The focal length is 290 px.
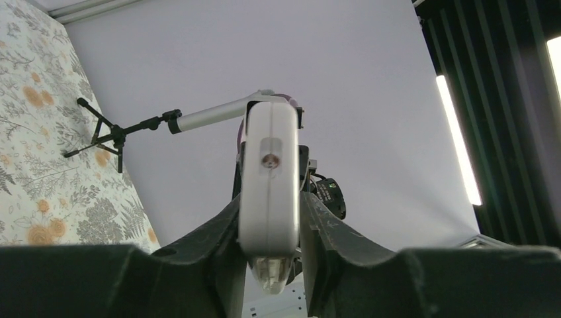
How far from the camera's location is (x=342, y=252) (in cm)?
7.4

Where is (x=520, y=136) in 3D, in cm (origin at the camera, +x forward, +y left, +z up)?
(181.2, -154.2, 16.2)

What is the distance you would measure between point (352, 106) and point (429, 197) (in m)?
0.384

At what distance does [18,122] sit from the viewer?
441 millimetres

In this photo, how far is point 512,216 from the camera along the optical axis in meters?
2.103

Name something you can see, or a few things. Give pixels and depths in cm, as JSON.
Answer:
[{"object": "remote control", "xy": [268, 165], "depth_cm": 8.9}]

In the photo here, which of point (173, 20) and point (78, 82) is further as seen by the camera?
point (173, 20)

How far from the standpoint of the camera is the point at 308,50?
2.719 feet

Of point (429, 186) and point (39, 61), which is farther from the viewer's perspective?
point (429, 186)

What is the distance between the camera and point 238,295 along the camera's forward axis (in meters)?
0.111

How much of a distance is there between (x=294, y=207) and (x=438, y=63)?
2751 millimetres

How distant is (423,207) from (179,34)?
89.5 cm

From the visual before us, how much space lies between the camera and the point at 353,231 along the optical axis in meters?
0.093

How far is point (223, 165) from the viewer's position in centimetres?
81.8

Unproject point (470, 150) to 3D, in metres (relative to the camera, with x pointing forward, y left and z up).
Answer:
(2.340, -1.563, 0.094)

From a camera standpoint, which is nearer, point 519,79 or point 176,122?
point 176,122

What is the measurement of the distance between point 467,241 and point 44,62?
4.092 feet

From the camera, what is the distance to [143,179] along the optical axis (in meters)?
0.790
